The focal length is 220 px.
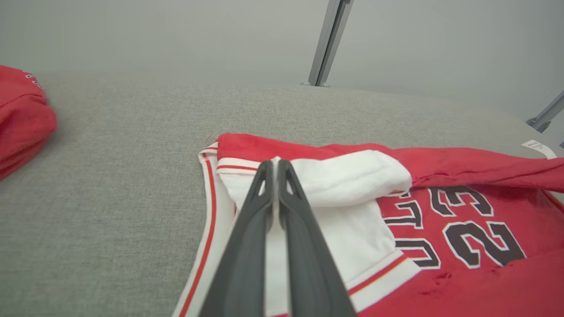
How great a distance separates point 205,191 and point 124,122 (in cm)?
14.4

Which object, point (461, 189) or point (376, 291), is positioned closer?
point (376, 291)

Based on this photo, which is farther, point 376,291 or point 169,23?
point 169,23

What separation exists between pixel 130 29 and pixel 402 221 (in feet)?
2.36

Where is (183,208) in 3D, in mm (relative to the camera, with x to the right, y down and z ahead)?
(-81, 46, 178)

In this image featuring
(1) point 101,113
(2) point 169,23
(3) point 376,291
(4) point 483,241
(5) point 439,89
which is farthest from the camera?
(5) point 439,89

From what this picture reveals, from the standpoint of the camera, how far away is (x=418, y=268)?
15.8 cm

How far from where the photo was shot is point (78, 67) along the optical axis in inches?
23.17

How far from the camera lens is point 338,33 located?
0.61 meters

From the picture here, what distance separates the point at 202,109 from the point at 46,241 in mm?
194

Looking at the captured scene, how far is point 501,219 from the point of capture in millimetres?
205

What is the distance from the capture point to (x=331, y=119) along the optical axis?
12.15 inches

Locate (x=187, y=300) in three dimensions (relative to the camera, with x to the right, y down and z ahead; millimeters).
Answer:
(-60, 96, 135)

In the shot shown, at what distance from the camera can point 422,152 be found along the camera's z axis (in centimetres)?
22.5

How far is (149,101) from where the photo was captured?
0.929 ft

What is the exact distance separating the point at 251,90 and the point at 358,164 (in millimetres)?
229

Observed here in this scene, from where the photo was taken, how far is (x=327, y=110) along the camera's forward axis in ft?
1.08

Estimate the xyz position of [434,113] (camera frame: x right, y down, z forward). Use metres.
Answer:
(0.282, -0.072, 0.388)

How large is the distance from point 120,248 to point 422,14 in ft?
2.66

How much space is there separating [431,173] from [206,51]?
0.61 metres

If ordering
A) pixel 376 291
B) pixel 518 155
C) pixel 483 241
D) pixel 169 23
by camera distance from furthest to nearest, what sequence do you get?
pixel 169 23, pixel 518 155, pixel 483 241, pixel 376 291

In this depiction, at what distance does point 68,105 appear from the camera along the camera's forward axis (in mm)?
256

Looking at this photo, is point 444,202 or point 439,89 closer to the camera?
point 444,202
